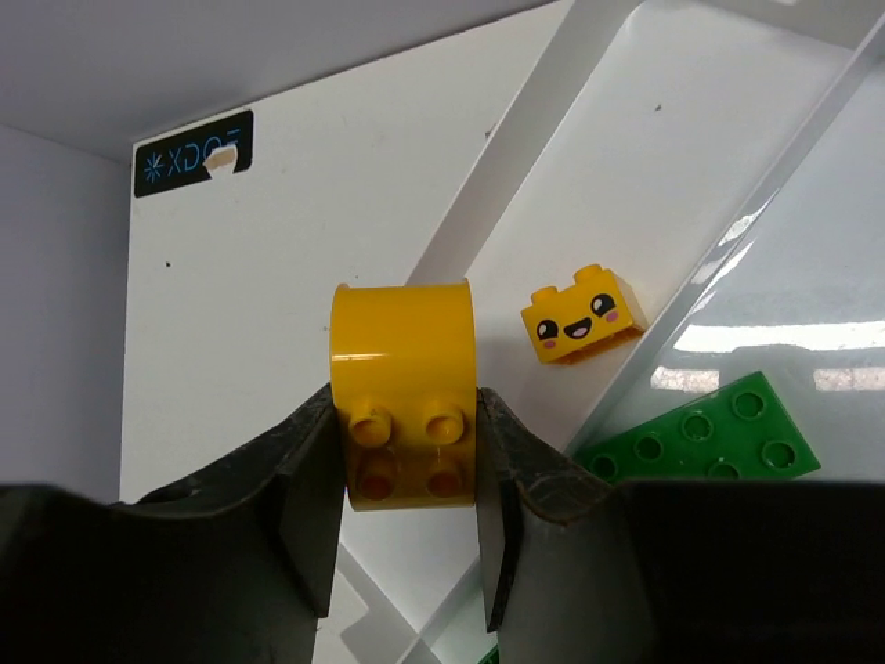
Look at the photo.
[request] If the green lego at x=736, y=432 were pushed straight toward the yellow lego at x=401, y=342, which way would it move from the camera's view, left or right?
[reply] left
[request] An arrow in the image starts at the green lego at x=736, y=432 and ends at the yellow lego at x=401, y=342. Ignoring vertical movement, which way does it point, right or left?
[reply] left
